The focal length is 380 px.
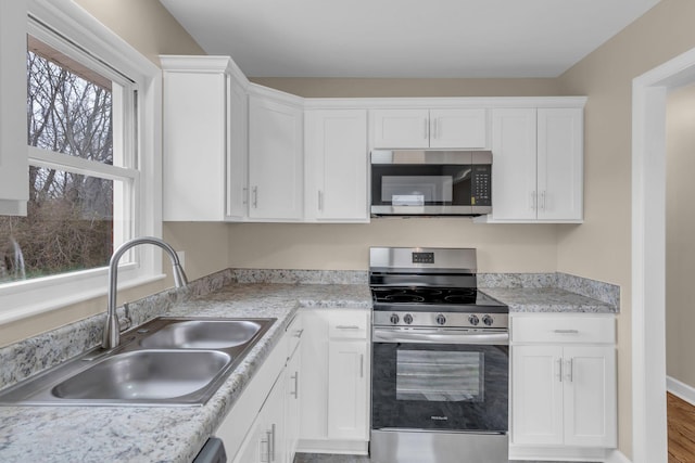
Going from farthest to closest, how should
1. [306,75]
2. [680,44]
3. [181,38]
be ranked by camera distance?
[306,75] > [181,38] > [680,44]

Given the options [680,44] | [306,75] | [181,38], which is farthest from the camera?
[306,75]

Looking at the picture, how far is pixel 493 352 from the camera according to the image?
7.09ft

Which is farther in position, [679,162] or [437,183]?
[679,162]

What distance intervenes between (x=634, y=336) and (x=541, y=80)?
1855 millimetres

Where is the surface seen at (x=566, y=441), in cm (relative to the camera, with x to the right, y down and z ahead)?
(126, 121, 217)

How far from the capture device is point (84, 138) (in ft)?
4.92

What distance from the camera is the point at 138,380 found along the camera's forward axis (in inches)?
52.3

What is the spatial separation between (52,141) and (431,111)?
2038mm

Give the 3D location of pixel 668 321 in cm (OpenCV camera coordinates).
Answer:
(267, 75, 315)

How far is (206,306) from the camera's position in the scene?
2021mm

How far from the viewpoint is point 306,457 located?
2264mm

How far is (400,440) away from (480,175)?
169 cm

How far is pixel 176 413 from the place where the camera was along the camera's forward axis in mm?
904

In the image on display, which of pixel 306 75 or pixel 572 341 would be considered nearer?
pixel 572 341

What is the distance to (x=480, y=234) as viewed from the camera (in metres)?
2.81

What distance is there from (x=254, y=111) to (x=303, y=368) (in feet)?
5.26

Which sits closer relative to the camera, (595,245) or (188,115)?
(188,115)

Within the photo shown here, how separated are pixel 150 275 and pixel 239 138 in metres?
0.89

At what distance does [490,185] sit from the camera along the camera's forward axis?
2.44 m

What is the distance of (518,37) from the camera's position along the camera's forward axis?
2217 millimetres

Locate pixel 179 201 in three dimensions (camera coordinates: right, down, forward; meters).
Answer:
(-0.85, -0.15, 1.92)

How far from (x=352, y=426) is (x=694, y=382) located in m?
2.72
